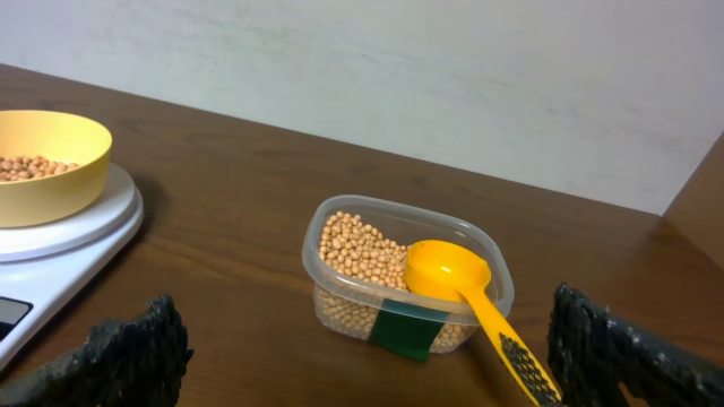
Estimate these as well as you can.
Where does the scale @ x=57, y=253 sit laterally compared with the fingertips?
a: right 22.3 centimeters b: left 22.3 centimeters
b
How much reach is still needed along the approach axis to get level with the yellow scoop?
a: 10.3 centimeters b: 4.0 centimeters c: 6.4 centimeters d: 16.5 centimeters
d
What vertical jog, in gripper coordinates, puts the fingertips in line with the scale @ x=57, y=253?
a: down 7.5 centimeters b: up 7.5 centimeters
a
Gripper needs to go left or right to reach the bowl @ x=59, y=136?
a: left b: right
a
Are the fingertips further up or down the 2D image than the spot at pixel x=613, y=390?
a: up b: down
a
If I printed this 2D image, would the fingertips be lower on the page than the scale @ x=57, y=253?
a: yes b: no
a
